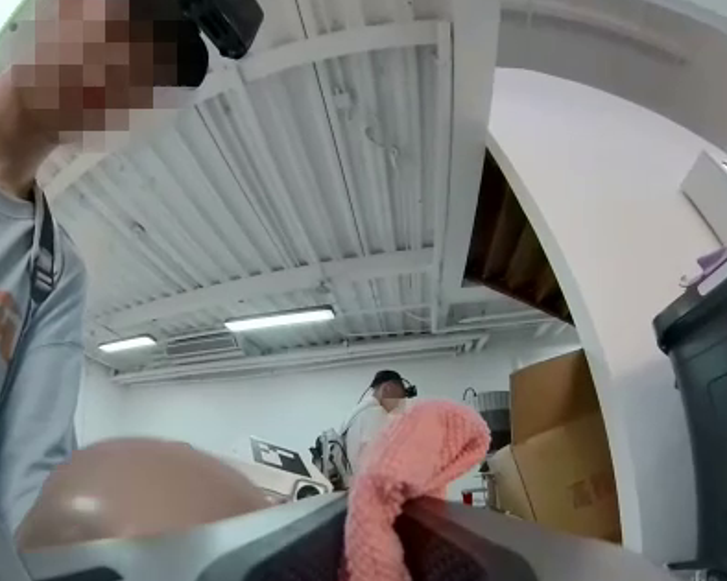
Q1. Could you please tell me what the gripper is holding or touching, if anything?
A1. The gripper appears to be holding a pink, textured cloth.

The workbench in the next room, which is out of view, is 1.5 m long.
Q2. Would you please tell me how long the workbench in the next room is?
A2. The workbench in the next room is 1.5 m long.

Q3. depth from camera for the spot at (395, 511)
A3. 0.07 metres

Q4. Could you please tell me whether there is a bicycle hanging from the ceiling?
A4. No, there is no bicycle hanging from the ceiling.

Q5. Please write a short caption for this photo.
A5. Low-angle view of a white-ceilinged workspace

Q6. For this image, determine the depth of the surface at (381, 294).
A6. 3.22 metres

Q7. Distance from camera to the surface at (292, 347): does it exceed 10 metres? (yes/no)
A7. No

